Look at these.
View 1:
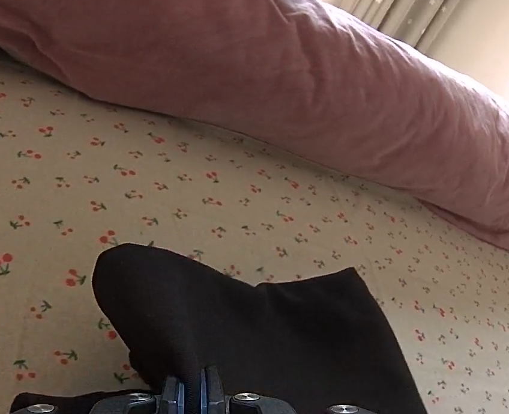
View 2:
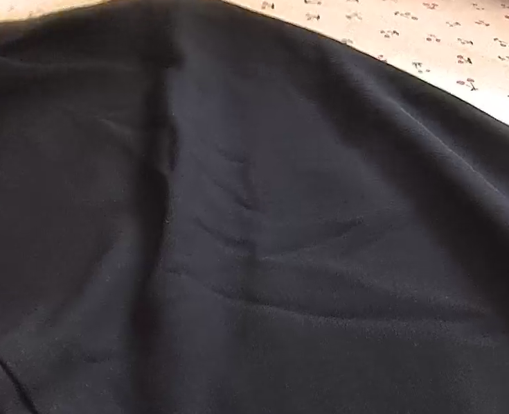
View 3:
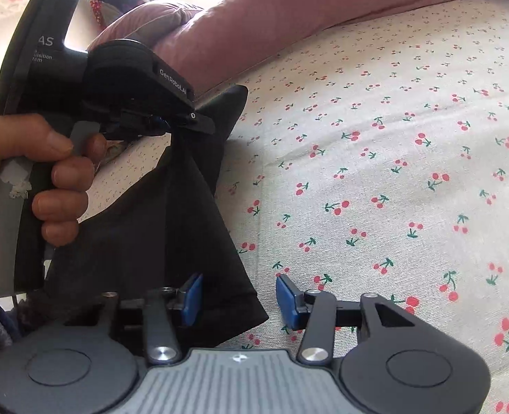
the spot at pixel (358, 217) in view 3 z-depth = 18.5 centimetres
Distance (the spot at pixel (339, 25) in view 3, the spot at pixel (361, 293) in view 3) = 49.9 centimetres
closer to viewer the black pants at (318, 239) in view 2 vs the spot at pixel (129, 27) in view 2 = The black pants at (318, 239) in view 2
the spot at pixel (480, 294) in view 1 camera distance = 53.5 centimetres
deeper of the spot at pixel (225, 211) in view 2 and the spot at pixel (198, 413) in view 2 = The spot at pixel (225, 211) in view 2
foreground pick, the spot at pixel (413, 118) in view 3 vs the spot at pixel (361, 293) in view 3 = The spot at pixel (361, 293) in view 3
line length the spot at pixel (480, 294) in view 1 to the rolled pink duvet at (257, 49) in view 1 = 41.2 centimetres
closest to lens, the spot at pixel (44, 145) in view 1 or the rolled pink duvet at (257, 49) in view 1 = The spot at pixel (44, 145) in view 1
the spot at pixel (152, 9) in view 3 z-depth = 42.4 centimetres
